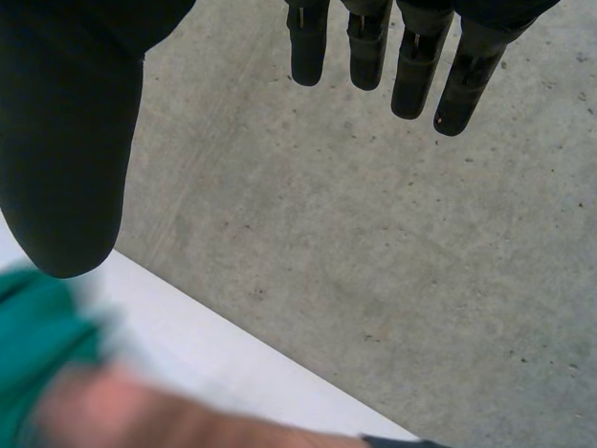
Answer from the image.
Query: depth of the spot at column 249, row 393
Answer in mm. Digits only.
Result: 526
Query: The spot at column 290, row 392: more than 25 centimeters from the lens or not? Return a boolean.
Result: true
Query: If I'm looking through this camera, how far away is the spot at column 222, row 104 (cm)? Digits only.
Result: 65
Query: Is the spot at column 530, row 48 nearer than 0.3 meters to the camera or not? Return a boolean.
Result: false
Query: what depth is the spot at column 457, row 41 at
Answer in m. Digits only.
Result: 0.58
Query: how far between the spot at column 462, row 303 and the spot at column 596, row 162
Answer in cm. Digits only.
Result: 29
